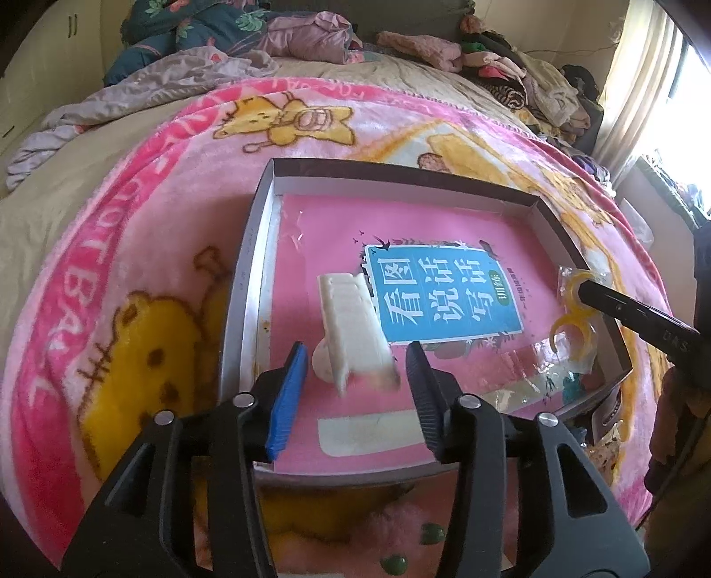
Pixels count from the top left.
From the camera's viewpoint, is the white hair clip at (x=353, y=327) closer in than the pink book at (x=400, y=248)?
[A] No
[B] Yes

B

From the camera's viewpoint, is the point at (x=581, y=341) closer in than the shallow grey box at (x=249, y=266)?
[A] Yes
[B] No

B

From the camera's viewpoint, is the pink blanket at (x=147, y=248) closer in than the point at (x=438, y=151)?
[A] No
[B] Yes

B

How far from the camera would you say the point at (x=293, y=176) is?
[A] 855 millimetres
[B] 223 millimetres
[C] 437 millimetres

B

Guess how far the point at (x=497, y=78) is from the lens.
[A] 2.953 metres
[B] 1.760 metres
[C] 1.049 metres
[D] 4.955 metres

C

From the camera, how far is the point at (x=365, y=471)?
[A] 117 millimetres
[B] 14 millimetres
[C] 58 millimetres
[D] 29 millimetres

A

